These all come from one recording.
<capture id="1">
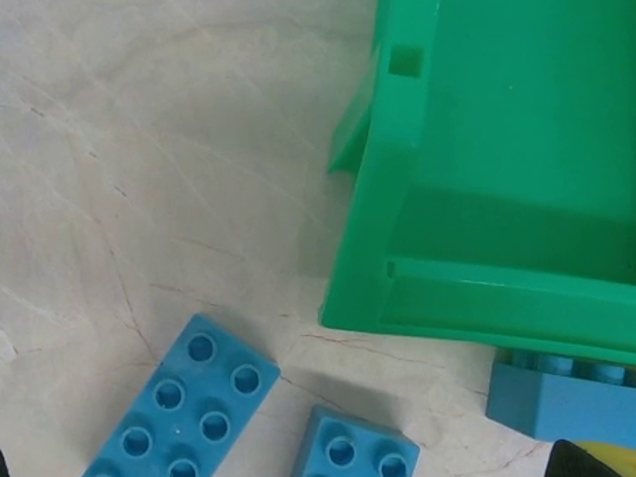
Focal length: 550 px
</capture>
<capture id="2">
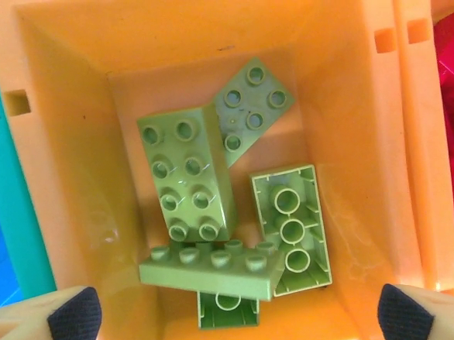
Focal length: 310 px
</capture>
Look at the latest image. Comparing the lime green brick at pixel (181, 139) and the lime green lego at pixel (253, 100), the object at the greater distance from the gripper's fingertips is the lime green lego.
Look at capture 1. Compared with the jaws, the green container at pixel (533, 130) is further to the right in the image.
